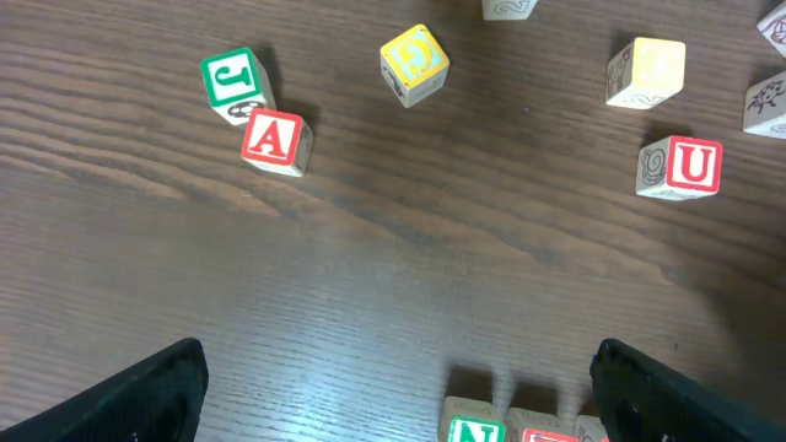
Alignment to the yellow cube at column 414, row 64, two components please: lateral and vertical. A rough figure will do.
Needs 0 in right and 2 in up to point at the yellow cube at column 414, row 64.
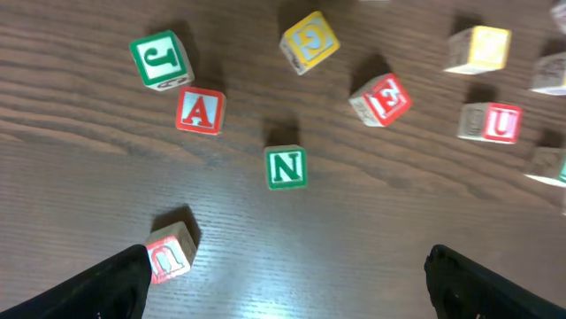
Alignment to the blue letter at column 309, row 42, two components please: lateral and vertical. A rough figure will do.
Needs 1 in right and 2 in up to point at the blue letter at column 309, row 42.
